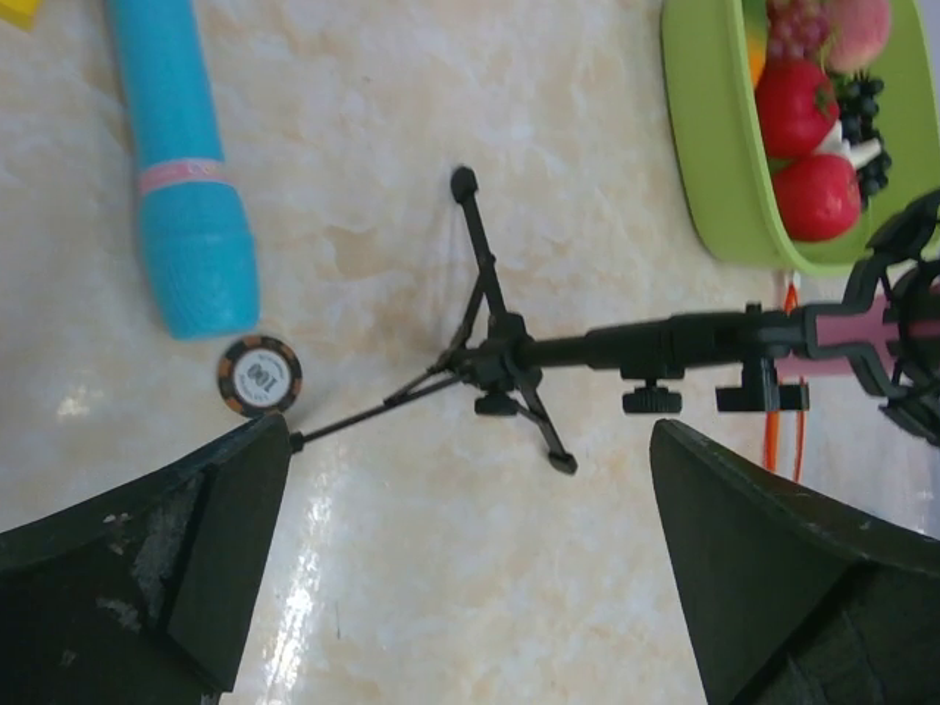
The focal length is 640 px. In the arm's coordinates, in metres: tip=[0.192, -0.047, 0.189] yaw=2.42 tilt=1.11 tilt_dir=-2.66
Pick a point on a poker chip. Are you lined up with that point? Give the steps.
Poker chip: at (257, 370)
Where the gripper would land if lowered straight down: (241, 430)
Gap right in the image ≈ 0.005 m
Gap up in the image ≈ 0.029 m
Image right, in the arm's axes = (cos(yaw), sin(yaw)) = (cos(2.42), sin(2.42)) = (-0.751, 0.661)
Image up, in the arm's axes = (-sin(yaw), cos(yaw)) = (-0.661, -0.751)
Move = gap right · image right + gap up · image up = 0.005 · (-0.751, 0.661) + 0.029 · (-0.661, -0.751) = (-0.023, -0.018) m
Target = tip + move = (0.192, -0.047) + (-0.023, -0.018) = (0.169, -0.065) m
Length of the move = √((-0.023)² + (-0.018)²) = 0.029 m
Lined up (within 0.02 m)? 0.029 ≥ 0.02, so no
